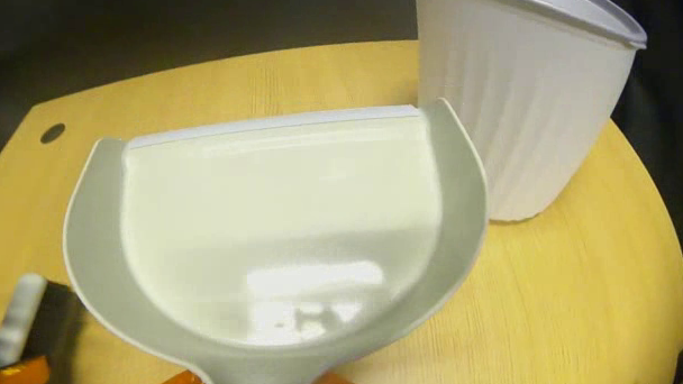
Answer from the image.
Prompt: Is the point at x=291, y=139 at a shallower depth than the point at x=234, y=332?
1) Yes
2) No
Response: 2

Prompt: Need to know the nearer one: the point at x=400, y=311 or the point at x=146, y=163.
1) the point at x=400, y=311
2) the point at x=146, y=163
Response: 1

Prompt: Let me check the distance from the point at x=400, y=311 to the point at x=252, y=158.
1) 6.0 centimetres
2) 23.7 centimetres
3) 12.0 centimetres
4) 3.0 centimetres
Response: 3

Prompt: Report the depth value at the point at x=356, y=164.
1) 19.8 centimetres
2) 9.2 centimetres
3) 92.0 centimetres
4) 42.7 centimetres
Response: 1

Prompt: Is the point at x=252, y=158 out past 10 centimetres from the camera?
1) No
2) Yes
Response: 2

Prompt: For this image, determine the depth of the point at x=415, y=249.
1) 12.7 centimetres
2) 18.2 centimetres
Response: 2

